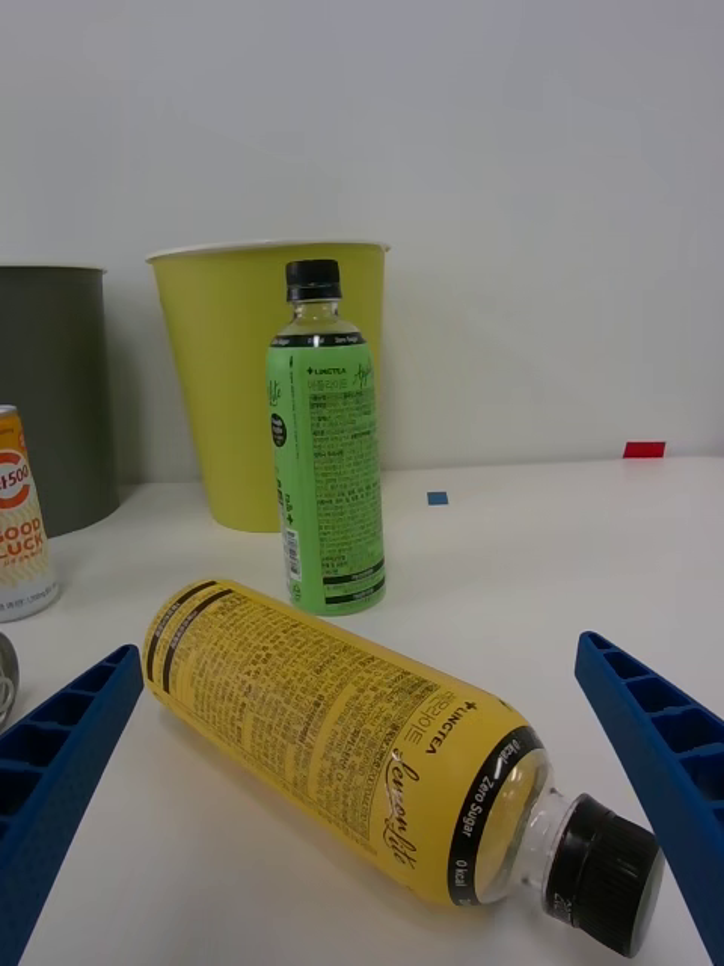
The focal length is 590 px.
(1) How much is the width of the green plastic bottle at (326, 452)? [centimeters]
Solution: 6.0 centimetres
(2) Measure the green plastic bottle at (326, 452) for me, longest side. [centimeters]
Solution: 20.6 centimetres
(3) Distance, the gray bin at (53, 394) to the green plastic bottle at (326, 452)? [centimeters]
Solution: 30.2 centimetres
(4) please estimate depth for the light green bin at (227, 378)
[centimeters]
Solution: 46.4 centimetres
(5) which is nearer, the gray bin at (53, 394) or the long yellow plastic bottle at (349, 738)
Solution: the long yellow plastic bottle
